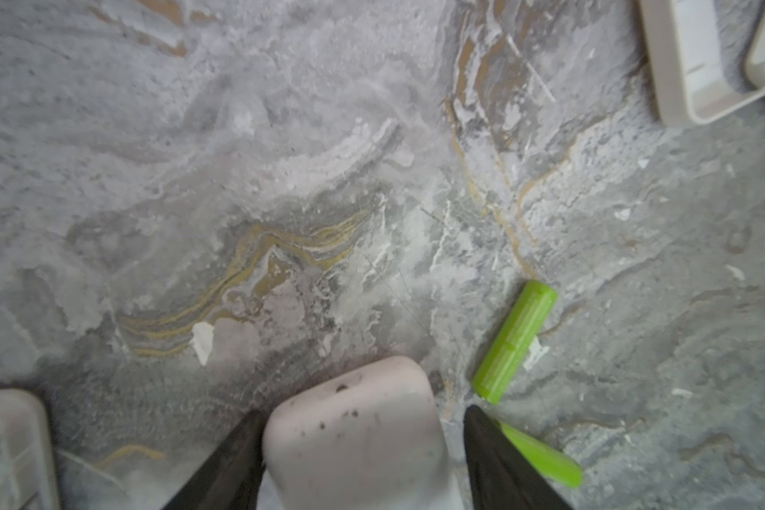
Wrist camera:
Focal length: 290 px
(1) Quick one: is the green battery at column 521, row 326 leftward of the tool tip?
Solution: No.
(2) how far do I still have to push forward to be even with the green battery at column 521, row 326
Solution: Roughly 1.9cm.
